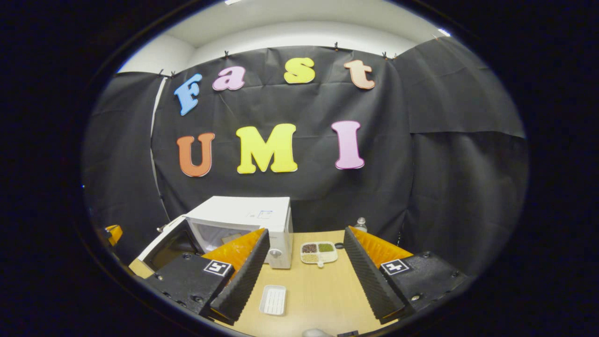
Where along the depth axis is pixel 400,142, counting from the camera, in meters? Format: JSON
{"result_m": 0.776}
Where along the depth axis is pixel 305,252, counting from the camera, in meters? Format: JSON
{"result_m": 0.577}
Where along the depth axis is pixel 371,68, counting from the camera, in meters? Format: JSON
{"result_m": 0.713}
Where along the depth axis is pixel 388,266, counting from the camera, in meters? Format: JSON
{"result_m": 0.061}
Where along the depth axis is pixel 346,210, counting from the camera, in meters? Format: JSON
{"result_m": 0.869}
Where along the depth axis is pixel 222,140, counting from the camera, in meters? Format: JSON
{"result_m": 0.796}
